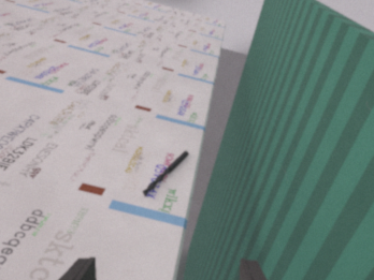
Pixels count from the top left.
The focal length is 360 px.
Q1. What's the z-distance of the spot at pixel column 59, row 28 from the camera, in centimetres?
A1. approx. 57 centimetres

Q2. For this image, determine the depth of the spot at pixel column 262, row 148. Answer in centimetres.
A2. approx. 46 centimetres

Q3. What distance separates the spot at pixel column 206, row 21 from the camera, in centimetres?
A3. approx. 94 centimetres

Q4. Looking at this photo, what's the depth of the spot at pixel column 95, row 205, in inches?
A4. approx. 9 inches

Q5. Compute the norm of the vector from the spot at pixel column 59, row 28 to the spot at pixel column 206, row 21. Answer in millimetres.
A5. approx. 459 millimetres

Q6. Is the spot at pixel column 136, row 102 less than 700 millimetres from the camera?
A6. yes

